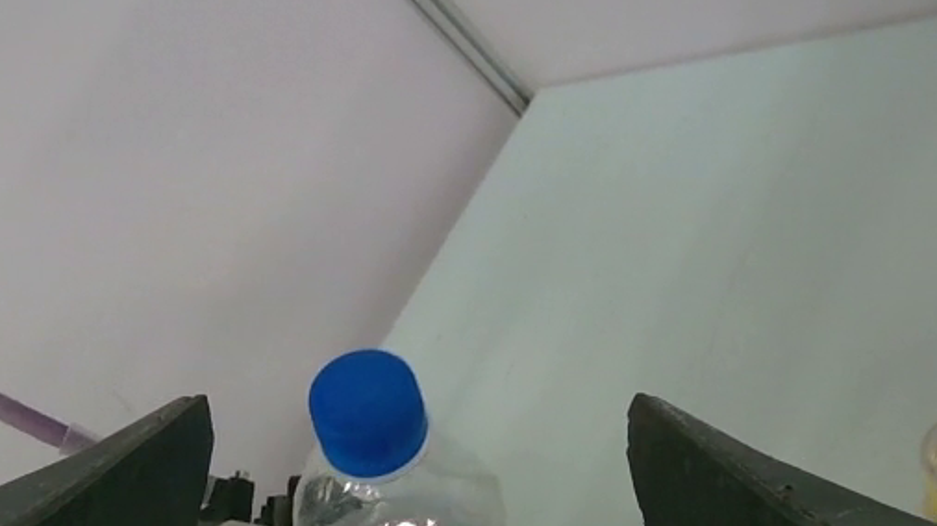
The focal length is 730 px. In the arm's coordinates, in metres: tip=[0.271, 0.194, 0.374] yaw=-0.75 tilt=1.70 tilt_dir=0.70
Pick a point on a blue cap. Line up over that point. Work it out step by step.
Blue cap: at (367, 410)
Going straight down, the gripper lands: below the picture
Offset right in the picture ≈ -0.027 m
Offset up in the picture ≈ 0.024 m
Picture right, in the arm's axes = (cos(yaw), sin(yaw)) = (cos(-0.75), sin(-0.75)) = (0.732, -0.682)
Picture up, in the arm's axes = (-sin(yaw), cos(yaw)) = (0.682, 0.732)
Move = offset right * picture right + offset up * picture up = -0.027 * (0.732, -0.682) + 0.024 * (0.682, 0.732) = (-0.003, 0.036) m
Target = tip + move = (0.271, 0.194) + (-0.003, 0.036) = (0.268, 0.230) m
Distance to move = sqrt((-0.003)^2 + 0.036^2) = 0.036 m
Already lined up (within 0.02 m)? 0.036 >= 0.02, so no
